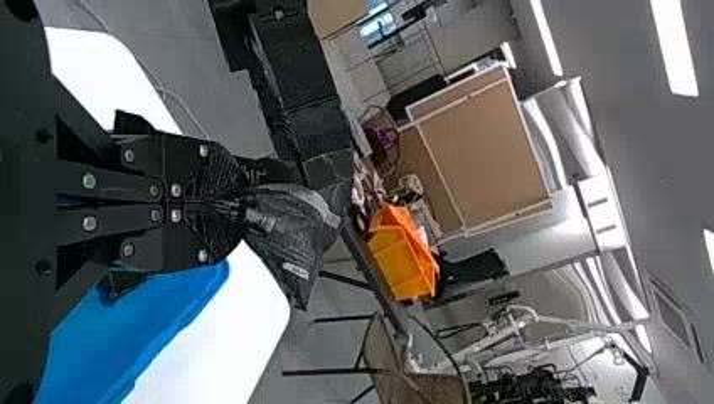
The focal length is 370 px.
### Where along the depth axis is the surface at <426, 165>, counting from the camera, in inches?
139.6

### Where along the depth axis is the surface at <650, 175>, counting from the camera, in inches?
134.1

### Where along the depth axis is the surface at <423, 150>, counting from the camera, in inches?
138.1

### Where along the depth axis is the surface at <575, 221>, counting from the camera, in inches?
185.7

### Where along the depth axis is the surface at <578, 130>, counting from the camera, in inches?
157.1

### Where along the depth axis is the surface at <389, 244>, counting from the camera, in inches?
52.7

